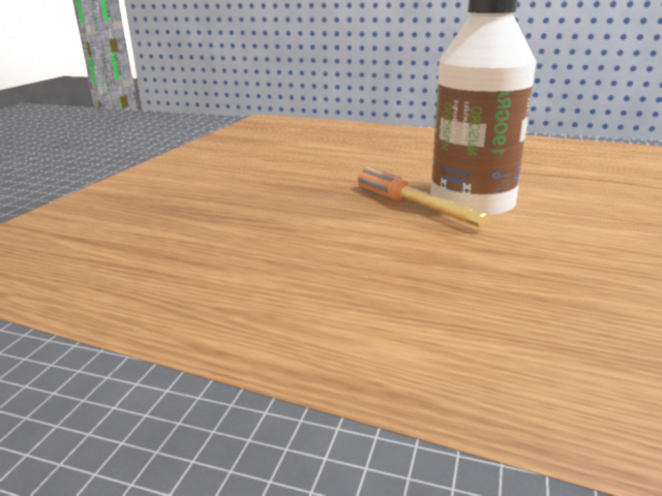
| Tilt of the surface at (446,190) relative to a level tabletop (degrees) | 89 |
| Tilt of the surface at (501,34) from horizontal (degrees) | 57 |
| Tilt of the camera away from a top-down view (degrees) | 64 |
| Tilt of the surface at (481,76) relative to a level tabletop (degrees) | 90 |
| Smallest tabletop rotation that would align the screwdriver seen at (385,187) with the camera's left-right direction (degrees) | 51 |
